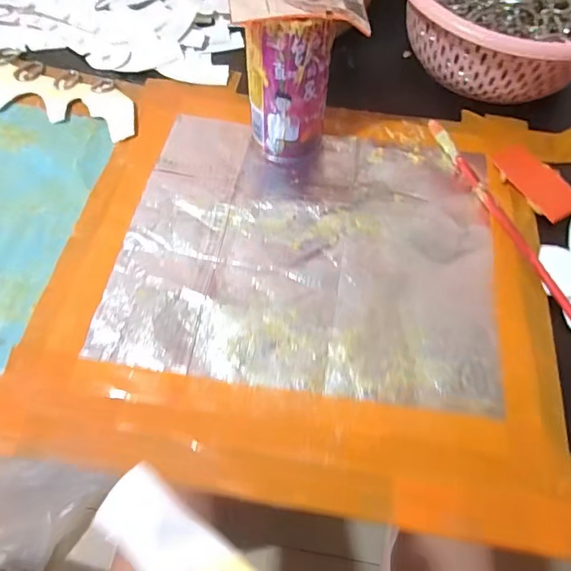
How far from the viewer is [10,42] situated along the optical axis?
0.485m

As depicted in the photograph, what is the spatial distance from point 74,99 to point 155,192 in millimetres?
138

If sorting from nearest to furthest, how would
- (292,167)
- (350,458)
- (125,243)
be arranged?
(350,458)
(125,243)
(292,167)

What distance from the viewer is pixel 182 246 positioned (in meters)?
0.368

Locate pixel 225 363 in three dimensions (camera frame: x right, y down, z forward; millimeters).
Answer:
(-40, 54, 317)

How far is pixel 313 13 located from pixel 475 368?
0.860 ft

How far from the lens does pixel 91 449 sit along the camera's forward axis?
293 millimetres

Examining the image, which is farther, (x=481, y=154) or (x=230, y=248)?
(x=481, y=154)

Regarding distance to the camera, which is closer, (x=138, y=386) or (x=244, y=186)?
(x=138, y=386)

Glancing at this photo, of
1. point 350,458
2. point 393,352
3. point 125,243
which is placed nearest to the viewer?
point 350,458

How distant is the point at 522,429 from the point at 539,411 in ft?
0.060

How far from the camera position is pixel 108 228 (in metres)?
0.370

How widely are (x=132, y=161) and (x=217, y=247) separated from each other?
112mm

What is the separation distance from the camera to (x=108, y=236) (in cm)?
36.6

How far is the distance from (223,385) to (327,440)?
0.077m

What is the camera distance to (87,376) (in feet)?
1.019

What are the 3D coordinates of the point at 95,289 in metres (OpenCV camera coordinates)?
(-0.135, 0.004, 0.341)

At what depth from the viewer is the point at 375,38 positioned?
0.495 meters

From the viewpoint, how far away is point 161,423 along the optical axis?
0.978ft

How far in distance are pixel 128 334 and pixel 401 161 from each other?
27.0cm

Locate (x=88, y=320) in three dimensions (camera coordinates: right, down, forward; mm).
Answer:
(-135, 26, 329)

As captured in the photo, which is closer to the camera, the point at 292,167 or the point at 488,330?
the point at 488,330

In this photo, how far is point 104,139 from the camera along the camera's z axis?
0.419m
